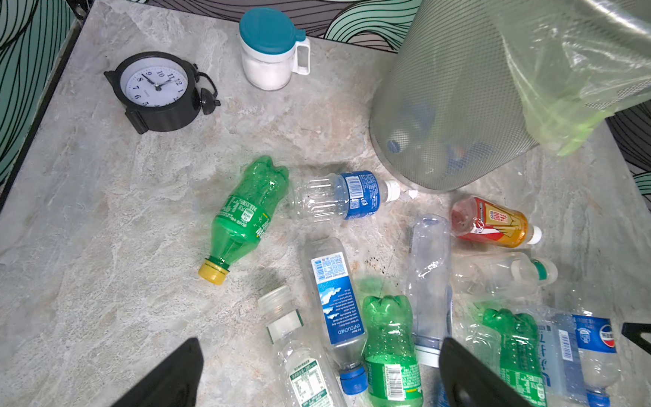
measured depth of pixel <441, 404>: 30 cm.
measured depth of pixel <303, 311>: 33 cm.
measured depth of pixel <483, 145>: 31 cm.
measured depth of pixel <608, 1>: 17 cm.
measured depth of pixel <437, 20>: 27 cm.
